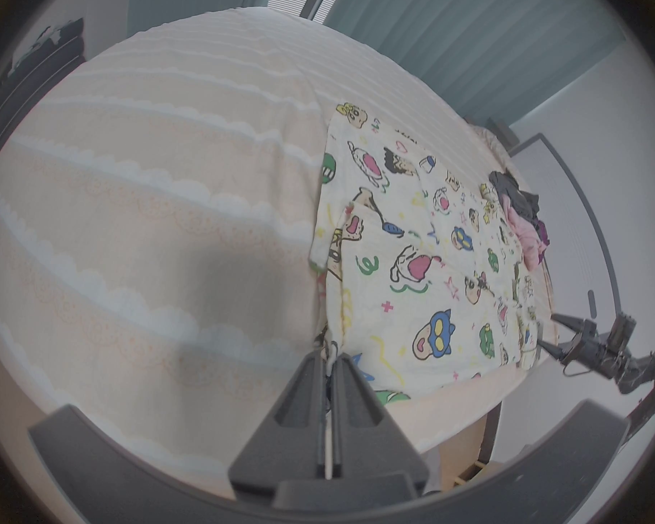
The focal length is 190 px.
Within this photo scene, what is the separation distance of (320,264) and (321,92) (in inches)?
10.09

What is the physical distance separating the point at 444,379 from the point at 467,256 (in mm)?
167

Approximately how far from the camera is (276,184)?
0.13 m

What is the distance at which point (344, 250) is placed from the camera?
0.408 feet

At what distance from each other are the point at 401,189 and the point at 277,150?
0.14 metres

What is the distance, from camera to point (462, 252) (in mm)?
214

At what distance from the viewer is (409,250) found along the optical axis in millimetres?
148

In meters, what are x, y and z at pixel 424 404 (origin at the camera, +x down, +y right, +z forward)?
(0.120, 0.081, 0.124)

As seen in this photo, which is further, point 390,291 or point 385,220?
point 385,220

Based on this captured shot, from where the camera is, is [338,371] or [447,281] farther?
[447,281]

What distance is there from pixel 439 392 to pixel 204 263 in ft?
0.69

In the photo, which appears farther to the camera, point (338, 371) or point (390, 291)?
point (390, 291)

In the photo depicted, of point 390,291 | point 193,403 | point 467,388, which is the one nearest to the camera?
point 193,403

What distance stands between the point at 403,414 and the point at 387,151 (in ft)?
0.92

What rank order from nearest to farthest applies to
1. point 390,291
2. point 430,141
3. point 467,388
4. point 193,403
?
1. point 193,403
2. point 390,291
3. point 467,388
4. point 430,141

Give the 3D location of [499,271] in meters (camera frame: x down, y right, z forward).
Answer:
(0.018, 0.319, 0.272)

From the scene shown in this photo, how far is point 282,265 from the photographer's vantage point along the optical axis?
0.11 meters

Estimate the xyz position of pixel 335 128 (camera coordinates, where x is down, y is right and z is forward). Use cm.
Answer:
(-15.1, 1.0, 18.5)

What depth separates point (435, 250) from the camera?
7.02 inches

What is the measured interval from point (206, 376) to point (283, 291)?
0.06 m

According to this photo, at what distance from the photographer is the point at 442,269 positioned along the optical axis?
0.16 m

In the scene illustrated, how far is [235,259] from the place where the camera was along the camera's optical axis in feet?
0.34

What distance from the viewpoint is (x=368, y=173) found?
0.18 m
